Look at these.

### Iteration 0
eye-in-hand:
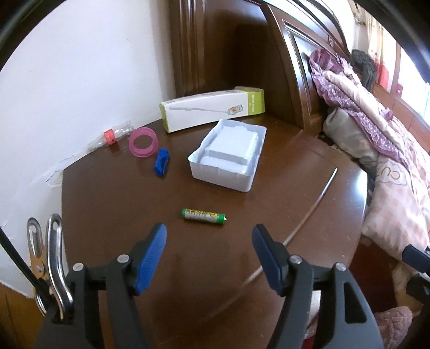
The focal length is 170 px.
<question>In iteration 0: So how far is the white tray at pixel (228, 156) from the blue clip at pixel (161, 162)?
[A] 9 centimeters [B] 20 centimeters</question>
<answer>A</answer>
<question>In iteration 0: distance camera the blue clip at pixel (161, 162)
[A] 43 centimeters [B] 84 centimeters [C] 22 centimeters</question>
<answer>C</answer>

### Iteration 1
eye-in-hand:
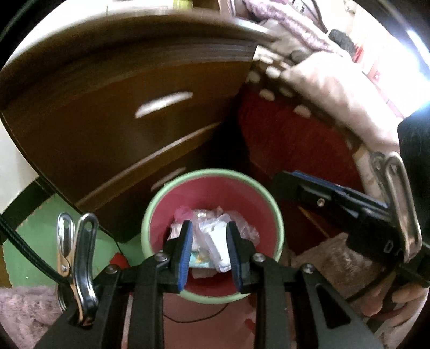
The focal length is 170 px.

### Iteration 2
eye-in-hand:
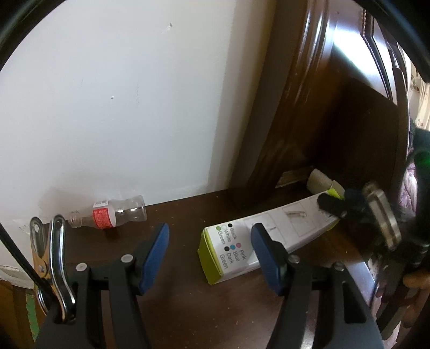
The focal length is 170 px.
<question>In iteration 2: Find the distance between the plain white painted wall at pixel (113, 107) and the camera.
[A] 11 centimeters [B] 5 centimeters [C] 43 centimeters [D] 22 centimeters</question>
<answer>A</answer>

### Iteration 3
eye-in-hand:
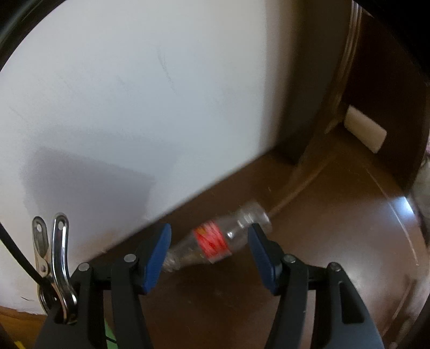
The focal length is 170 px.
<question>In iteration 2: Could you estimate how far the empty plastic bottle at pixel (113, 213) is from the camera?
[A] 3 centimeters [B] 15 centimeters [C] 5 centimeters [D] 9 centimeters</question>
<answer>B</answer>
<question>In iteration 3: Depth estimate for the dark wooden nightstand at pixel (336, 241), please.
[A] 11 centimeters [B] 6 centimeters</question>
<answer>A</answer>
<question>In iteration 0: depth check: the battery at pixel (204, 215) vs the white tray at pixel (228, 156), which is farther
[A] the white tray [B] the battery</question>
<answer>A</answer>
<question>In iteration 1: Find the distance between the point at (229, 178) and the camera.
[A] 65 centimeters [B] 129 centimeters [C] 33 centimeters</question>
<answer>C</answer>
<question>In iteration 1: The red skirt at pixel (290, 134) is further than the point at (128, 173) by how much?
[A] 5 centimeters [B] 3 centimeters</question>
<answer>A</answer>
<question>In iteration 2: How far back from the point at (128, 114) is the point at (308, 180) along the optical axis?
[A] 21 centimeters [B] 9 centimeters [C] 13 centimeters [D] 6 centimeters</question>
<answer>C</answer>
